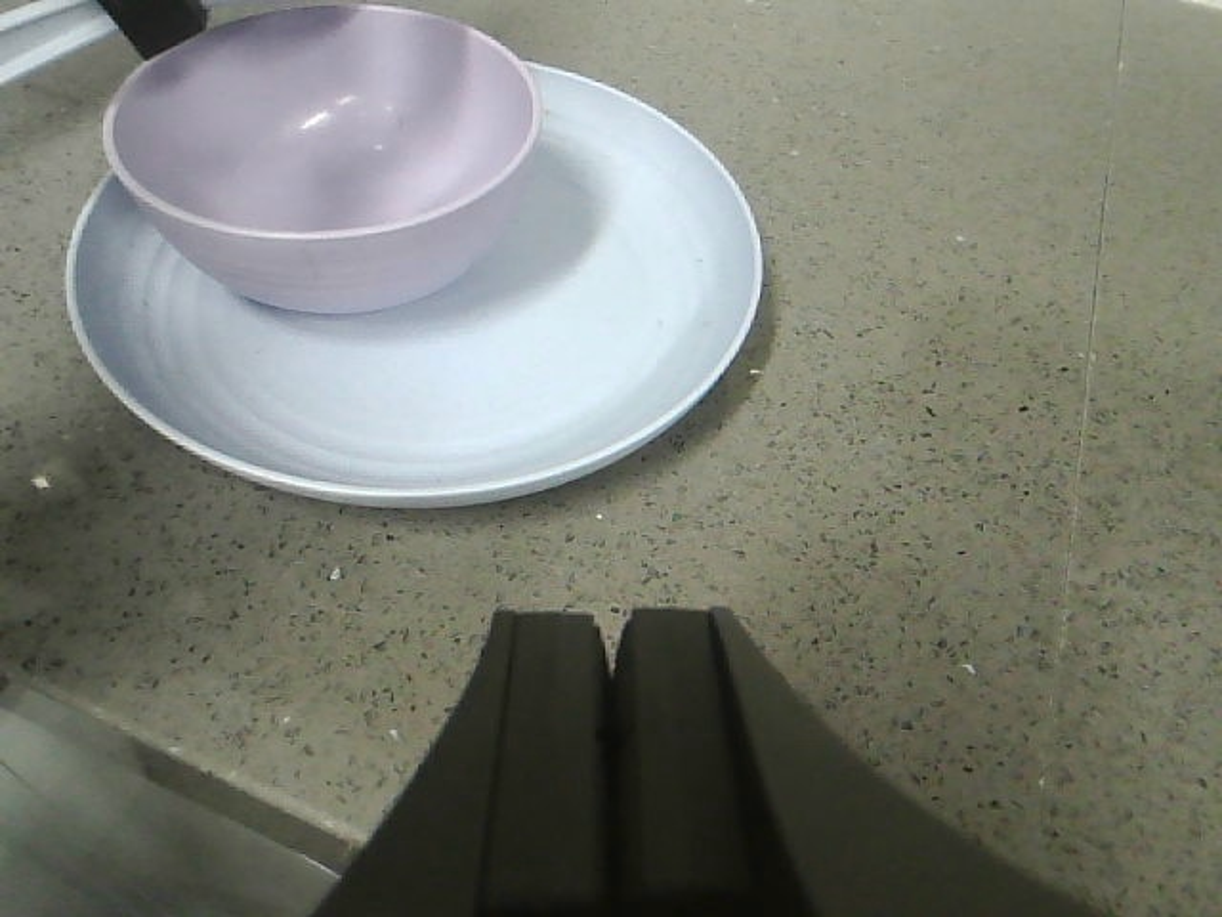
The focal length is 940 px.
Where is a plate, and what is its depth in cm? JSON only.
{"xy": [503, 386], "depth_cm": 30.4}
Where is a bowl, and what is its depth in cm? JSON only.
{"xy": [329, 157], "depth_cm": 36.2}
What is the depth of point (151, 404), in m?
0.265
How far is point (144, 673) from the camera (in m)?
0.237
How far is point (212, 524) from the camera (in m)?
0.267
